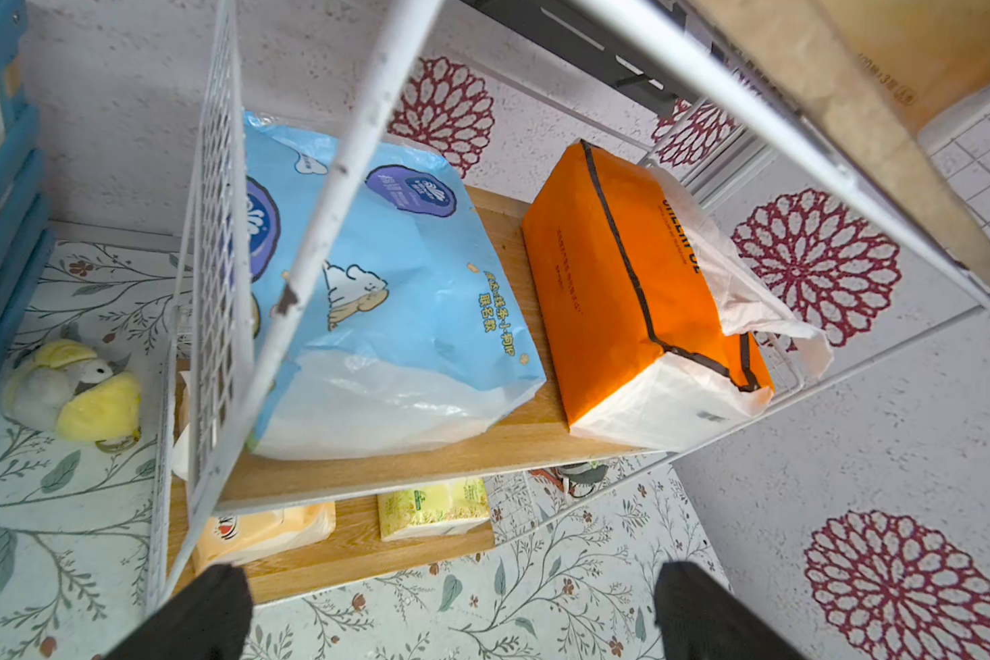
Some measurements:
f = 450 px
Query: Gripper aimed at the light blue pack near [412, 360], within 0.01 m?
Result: no
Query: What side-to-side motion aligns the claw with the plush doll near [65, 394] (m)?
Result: left by 0.266 m
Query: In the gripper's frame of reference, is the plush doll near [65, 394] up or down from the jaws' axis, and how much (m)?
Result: down by 0.085 m
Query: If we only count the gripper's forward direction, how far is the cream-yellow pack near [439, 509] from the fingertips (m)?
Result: ~0.220 m
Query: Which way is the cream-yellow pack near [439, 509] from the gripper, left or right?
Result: left
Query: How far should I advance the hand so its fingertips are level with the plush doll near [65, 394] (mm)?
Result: ~191 mm
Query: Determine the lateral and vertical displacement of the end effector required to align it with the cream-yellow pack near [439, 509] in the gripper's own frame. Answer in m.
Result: left by 0.021 m, down by 0.216 m
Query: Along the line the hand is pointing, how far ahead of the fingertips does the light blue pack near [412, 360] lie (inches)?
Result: ~2.6 in
